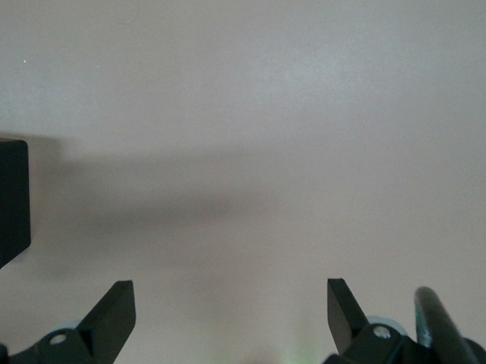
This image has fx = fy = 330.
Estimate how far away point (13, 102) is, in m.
0.63
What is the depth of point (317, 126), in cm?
61.2
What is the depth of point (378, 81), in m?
0.59
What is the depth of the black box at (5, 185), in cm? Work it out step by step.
Physical span ≈ 23.0 cm
Opposite edges: (5, 139), (5, 264)
Span in the image = 264 - 139 = 125 px
Distance from the camera = focal length × physical span / span in the image = 330 × 23.0 / 125 = 60.7 cm
